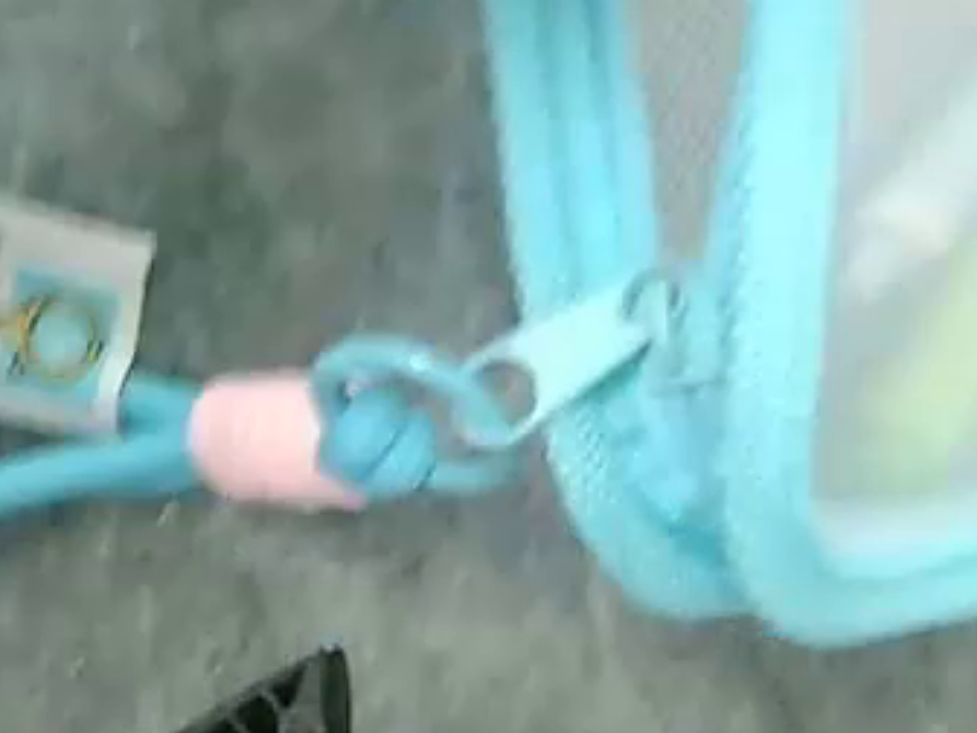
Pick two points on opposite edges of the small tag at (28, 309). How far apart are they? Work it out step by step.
Physical size ≈ 3.2 cm
Opposite edges: (8, 420), (46, 211)
Size in the image = sqrt((46 - 8)^2 + (420 - 211)^2) = 212 px
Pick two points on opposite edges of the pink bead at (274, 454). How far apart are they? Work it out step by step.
Physical size ≈ 1.9 cm
Opposite edges: (274, 373), (274, 501)
Size in the image = 501 - 373 = 128 px
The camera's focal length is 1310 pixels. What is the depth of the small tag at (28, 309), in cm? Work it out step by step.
Depth = focal length * physical size / size in the image = 1310 * 3.2 / 212 = 19.8 cm
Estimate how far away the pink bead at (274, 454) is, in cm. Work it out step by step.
Depth = focal length * physical size / size in the image = 1310 * 1.9 / 128 = 19.4 cm
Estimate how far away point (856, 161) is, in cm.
22.8
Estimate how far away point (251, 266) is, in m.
0.20
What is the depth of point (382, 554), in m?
0.20
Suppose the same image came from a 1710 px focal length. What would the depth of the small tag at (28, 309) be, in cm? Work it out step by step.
Depth = focal length * physical size / size in the image = 1710 * 3.2 / 212 = 25.8 cm
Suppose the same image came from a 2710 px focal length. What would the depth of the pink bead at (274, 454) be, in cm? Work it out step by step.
Depth = focal length * physical size / size in the image = 2710 * 1.9 / 128 = 40.2 cm
